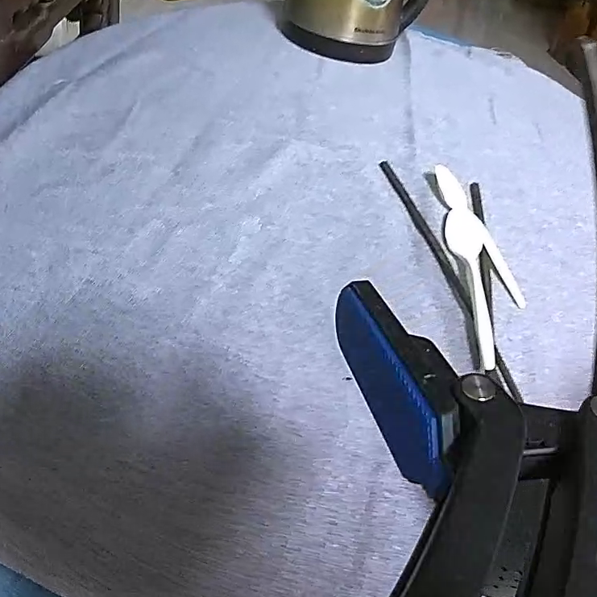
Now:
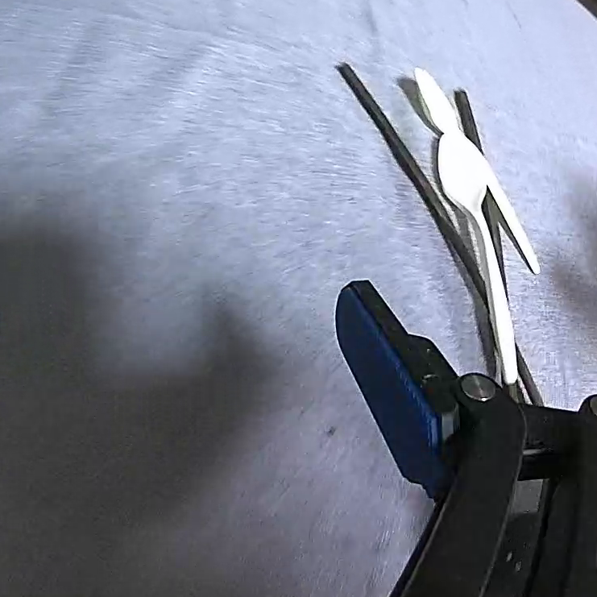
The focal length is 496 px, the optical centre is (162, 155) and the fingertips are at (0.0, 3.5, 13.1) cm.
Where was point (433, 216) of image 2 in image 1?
[438, 261]
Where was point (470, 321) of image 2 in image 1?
[462, 335]
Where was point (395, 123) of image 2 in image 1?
[417, 202]
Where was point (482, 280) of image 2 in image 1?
[471, 304]
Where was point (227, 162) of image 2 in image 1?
[293, 215]
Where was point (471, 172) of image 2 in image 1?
[471, 235]
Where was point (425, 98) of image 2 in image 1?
[442, 185]
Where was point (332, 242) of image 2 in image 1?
[359, 268]
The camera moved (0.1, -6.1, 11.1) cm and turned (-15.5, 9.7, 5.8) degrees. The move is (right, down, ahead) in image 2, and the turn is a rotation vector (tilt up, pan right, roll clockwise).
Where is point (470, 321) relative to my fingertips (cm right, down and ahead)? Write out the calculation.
Match in image 1: (462, 335)
Lens distortion: large, but it mostly cancels out here
Corrected for the turn = (462, 335) rotated by (15.5, -9.7, -5.8) degrees = (354, 162)
Shift in y = 162 − 321 = -159 px
Pixels from centre = 162 − 155 = 7 px
Depth = (focal length × move down − pixels from centre × move ahead) ÷ shift = (496 × (-6.1) − 7 × 11.1) ÷ (-159) = (-3025.6 − 77.7) ÷ (-159) = -3103.3 ÷ (-159) = 19.5 cm
Right of the camera ≈ 14.8 cm
Down from the camera ≈ 8.0 cm
Offset = (right, down, depth) − fingertips = (14.8, 8.0, 19.5) − (0.0, 3.5, 13.1) = (14.8, 4.5, 6.4) cm
Between the fingers? no
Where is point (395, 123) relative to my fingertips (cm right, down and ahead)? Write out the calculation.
Match in image 1: (417, 202)
Lens distortion: too large to triangulate
Depth by eye ≈ 26.8 cm
Right of the camera ≈ 13.7 cm
Down from the camera ≈ -1.8 cm
Offset = (right, down, depth) − fingertips = (13.7, -1.8, 26.8) − (0.0, 3.5, 13.1) = (13.7, -5.3, 13.7) cm
Between the fingers? no
